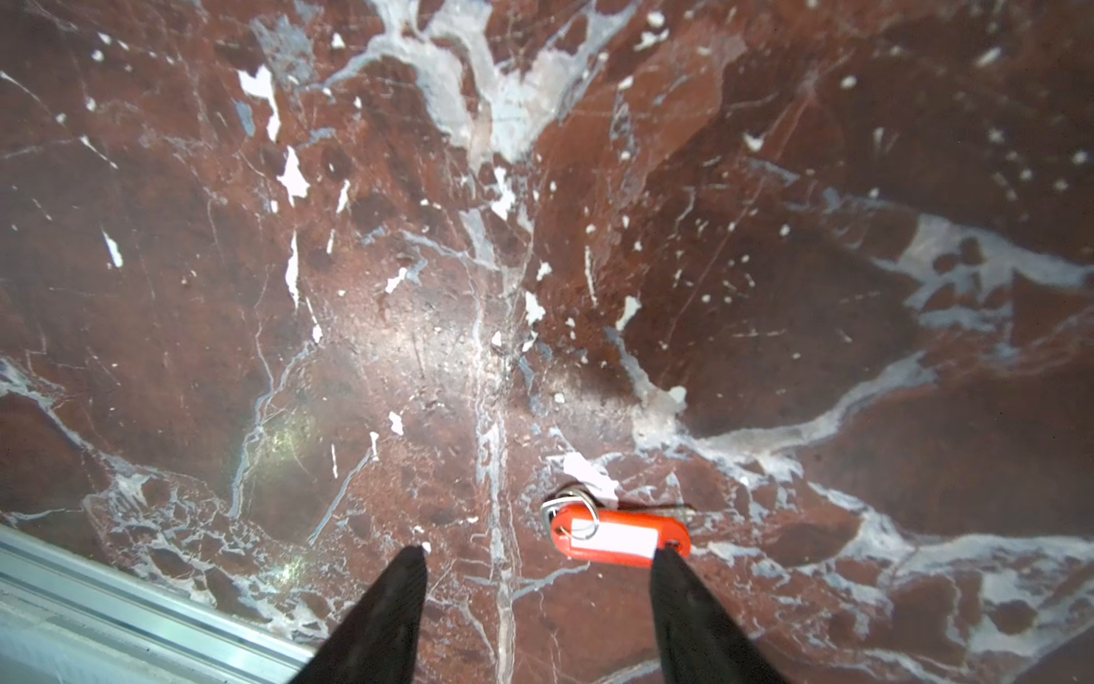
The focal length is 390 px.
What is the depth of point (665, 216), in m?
0.103
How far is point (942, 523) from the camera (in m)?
0.118
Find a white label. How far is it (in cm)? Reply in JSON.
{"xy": [617, 537], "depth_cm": 14.0}
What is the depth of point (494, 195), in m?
0.109
